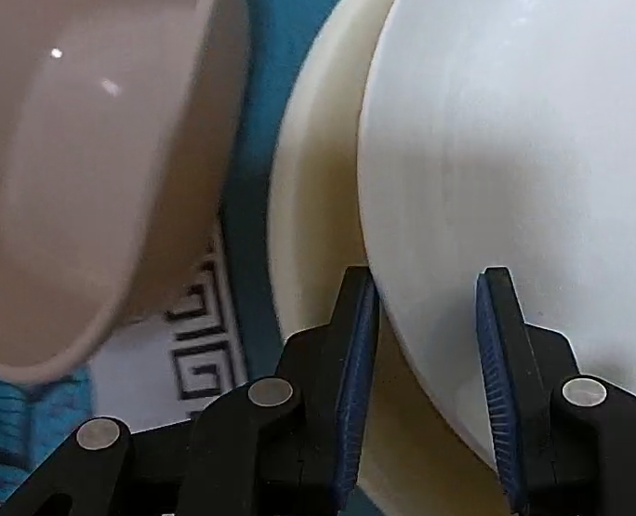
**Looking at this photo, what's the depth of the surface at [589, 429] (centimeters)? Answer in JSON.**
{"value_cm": 7.1}

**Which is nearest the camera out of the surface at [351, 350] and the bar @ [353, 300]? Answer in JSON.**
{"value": null}

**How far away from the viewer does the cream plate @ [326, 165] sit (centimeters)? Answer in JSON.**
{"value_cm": 14.5}

